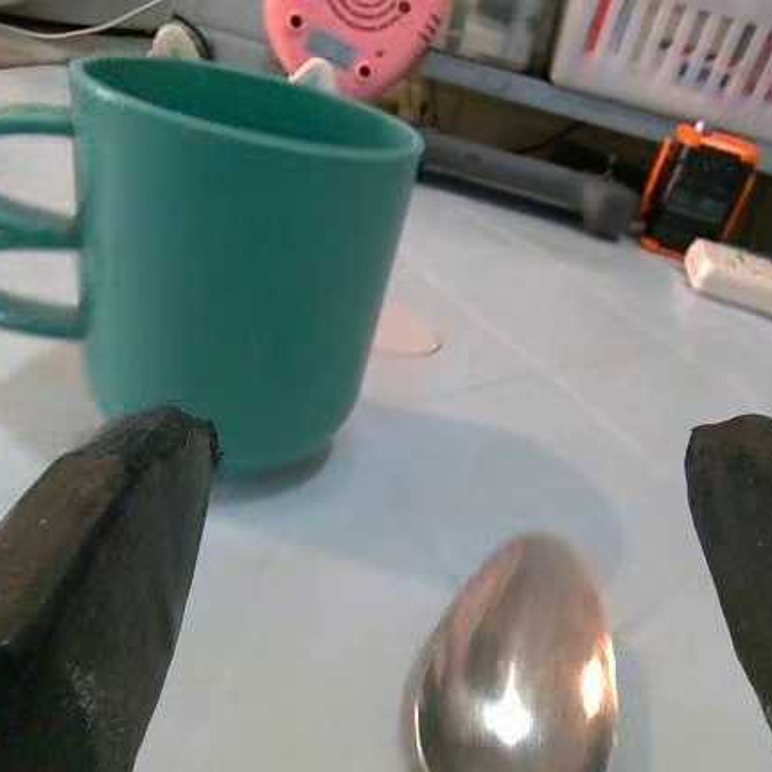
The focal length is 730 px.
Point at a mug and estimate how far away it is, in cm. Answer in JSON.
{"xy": [232, 250], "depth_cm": 15.2}
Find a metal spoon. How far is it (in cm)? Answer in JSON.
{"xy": [514, 692], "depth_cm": 14.2}
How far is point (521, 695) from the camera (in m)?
0.14
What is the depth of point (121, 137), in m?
0.15
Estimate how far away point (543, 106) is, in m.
0.60
